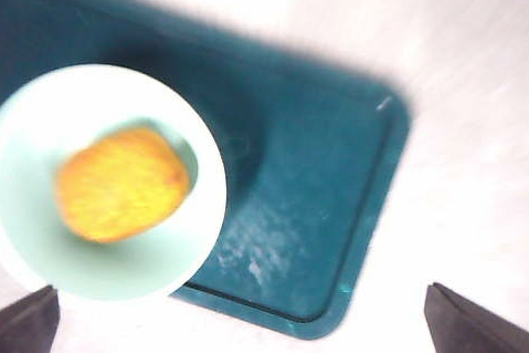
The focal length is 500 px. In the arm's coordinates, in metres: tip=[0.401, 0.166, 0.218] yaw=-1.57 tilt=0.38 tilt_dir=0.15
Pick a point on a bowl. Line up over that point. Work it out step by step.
Bowl: pixel (76, 104)
Going straight down, the gripper lands at: (257, 230)
Gap right in the image ≈ -0.093 m
Gap up in the image ≈ 0.067 m
Image right, in the arm's axes = (cos(yaw), sin(yaw)) = (cos(-1.57), sin(-1.57)) = (0.001, -1.000)
Image up, in the arm's axes = (-sin(yaw), cos(yaw)) = (1.000, 0.001)
Move = gap right × image right + gap up × image up = -0.093 × (0.001, -1.000) + 0.067 × (1.000, 0.001) = (0.067, 0.093) m
New position = tip + move = (0.401, 0.166) + (0.067, 0.093) = (0.468, 0.259) m
Distance to move = √(0.067² + 0.093²) = 0.115 m
Lined up before moving (within 0.02 m)? 0.115 ≥ 0.02, so no
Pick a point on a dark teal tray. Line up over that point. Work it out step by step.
Dark teal tray: pixel (310, 134)
Going straight down, the gripper lands at: (257, 230)
Gap right in the image ≈ 0.031 m
Gap up in the image ≈ 0.057 m
Image right, in the arm's axes = (cos(yaw), sin(yaw)) = (cos(-1.57), sin(-1.57)) = (0.001, -1.000)
Image up, in the arm's axes = (-sin(yaw), cos(yaw)) = (1.000, 0.001)
Move = gap right × image right + gap up × image up = 0.031 × (0.001, -1.000) + 0.057 × (1.000, 0.001) = (0.057, -0.031) m
New position = tip + move = (0.401, 0.166) + (0.057, -0.031) = (0.458, 0.135) m
Distance to move = √(0.057² + (-0.031)²) = 0.065 m
Lined up before moving (within 0.02 m)? 0.065 ≥ 0.02, so no
